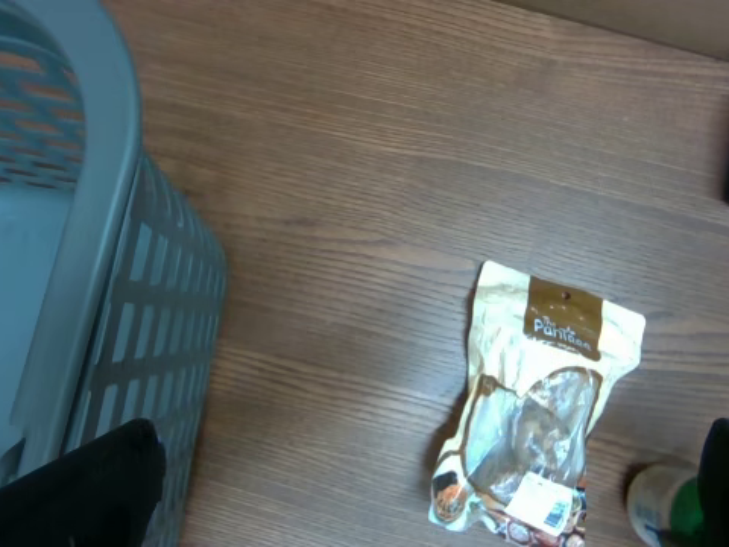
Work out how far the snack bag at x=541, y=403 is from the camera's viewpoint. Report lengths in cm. It's roughly 40.1 centimeters from the lens.
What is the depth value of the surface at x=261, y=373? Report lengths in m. Roughly 0.434 meters.
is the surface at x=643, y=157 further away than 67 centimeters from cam no
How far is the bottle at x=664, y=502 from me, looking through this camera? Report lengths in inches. The depth is 13.5 inches.
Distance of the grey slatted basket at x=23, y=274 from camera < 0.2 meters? no
